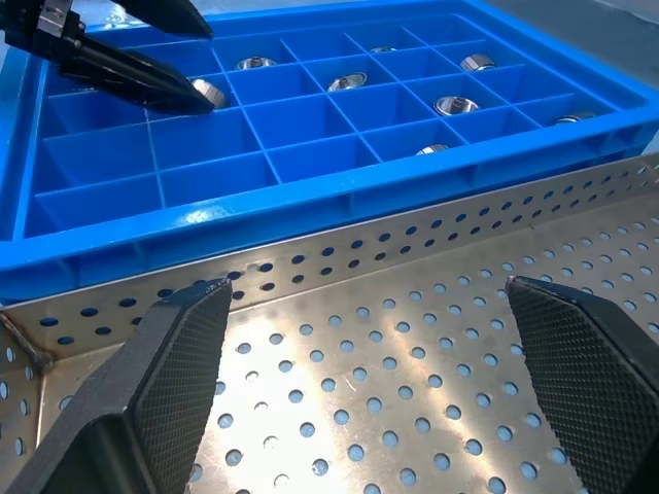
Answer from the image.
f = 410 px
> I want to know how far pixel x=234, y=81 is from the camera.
300 millimeters
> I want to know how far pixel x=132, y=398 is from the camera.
57 millimeters
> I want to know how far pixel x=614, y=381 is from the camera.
66 millimeters
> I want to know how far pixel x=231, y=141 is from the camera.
275 millimeters
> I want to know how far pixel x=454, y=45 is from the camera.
344 millimeters
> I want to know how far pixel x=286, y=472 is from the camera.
156 millimeters
